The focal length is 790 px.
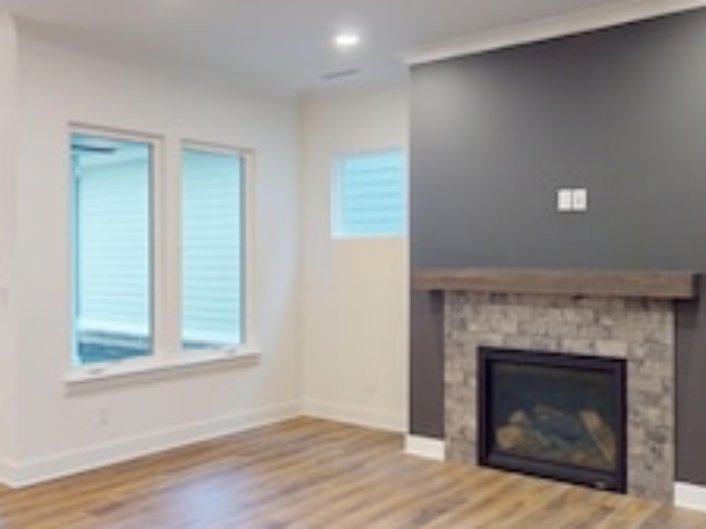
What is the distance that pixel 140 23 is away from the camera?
15.6 ft

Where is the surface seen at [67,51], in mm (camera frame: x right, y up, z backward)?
(-1904, 1401, -5044)

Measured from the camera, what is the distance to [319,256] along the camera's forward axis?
6.88m

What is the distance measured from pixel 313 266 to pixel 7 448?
3021 millimetres

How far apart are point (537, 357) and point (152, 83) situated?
3.27 metres

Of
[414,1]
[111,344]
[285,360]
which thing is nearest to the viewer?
[414,1]

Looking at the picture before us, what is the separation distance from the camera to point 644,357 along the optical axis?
15.4 ft

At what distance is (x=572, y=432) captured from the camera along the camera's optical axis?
501cm

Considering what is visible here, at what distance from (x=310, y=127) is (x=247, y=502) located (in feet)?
11.7

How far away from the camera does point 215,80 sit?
20.1 ft

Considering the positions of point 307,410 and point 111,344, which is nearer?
point 111,344

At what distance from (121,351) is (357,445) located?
186 centimetres

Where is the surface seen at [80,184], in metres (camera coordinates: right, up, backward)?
(-1.95, 0.57, -5.42)

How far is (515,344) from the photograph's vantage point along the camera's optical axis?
5192mm

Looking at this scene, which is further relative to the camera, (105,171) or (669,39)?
(105,171)

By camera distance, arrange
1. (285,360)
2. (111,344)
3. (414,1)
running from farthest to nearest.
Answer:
(285,360)
(111,344)
(414,1)

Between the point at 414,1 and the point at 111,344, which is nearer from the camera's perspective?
the point at 414,1

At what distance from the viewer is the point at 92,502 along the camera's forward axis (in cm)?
440

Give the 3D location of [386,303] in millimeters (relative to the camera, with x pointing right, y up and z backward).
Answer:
(226, -318, -6484)

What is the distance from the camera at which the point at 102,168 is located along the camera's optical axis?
220 inches

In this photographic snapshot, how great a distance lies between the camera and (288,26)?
4916 mm

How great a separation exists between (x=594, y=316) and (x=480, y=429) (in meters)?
1.07

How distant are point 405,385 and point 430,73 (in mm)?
2437
